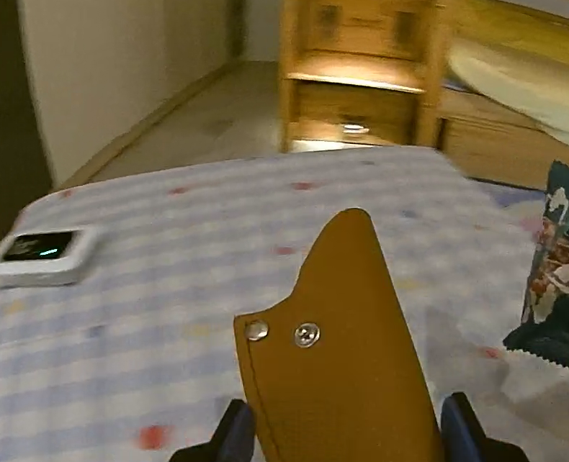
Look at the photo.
What distance is the spot at pixel 57,165 from the camera at in cm?
121.1 centimetres
Camera-to-spot at pixel 73,115 range in cm?
123.7 centimetres
Which object lies further away from the lens, the spot at pixel 537,283 or the spot at pixel 367,428?
The spot at pixel 537,283
